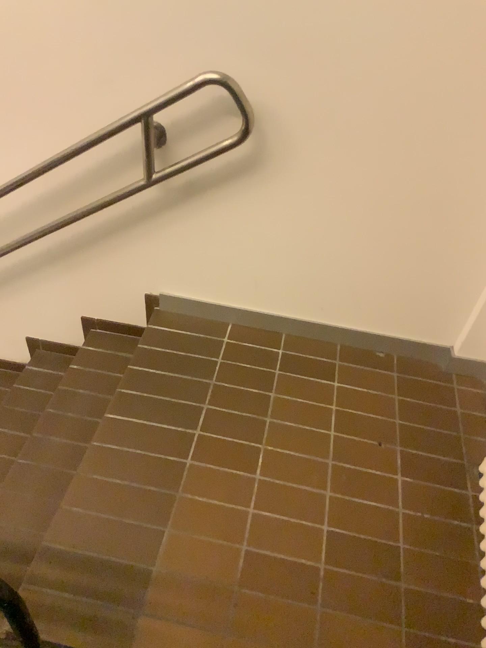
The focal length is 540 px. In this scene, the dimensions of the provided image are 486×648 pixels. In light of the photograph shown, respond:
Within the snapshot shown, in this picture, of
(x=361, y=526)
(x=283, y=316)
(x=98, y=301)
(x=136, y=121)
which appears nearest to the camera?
(x=361, y=526)

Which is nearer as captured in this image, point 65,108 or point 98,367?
point 65,108

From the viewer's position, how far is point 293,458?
5.28 ft

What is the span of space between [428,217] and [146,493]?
1.14 m

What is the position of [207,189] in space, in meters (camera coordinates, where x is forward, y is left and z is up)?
(1.68, 0.11, 0.40)

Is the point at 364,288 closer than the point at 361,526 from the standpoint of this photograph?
No

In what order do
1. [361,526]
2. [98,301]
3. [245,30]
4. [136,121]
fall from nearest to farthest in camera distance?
[245,30] < [361,526] < [136,121] < [98,301]

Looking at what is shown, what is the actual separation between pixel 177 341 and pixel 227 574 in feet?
2.79

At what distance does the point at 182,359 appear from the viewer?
6.17ft

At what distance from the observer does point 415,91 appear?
1370 millimetres

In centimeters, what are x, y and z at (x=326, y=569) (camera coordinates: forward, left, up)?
(137, -22, -65)

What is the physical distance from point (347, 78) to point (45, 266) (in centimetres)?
128

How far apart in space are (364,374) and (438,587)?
0.72 meters

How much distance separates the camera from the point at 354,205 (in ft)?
5.32

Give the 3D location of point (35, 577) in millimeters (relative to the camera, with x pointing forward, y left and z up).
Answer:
(1302, 502, -632)

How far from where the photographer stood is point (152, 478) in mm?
1521

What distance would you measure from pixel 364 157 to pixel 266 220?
0.37 m

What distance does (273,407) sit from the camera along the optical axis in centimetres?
175

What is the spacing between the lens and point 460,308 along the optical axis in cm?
180

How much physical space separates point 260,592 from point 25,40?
5.21ft

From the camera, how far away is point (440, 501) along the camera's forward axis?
5.07ft

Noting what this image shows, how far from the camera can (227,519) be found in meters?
1.45

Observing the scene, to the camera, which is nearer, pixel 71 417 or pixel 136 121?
pixel 136 121
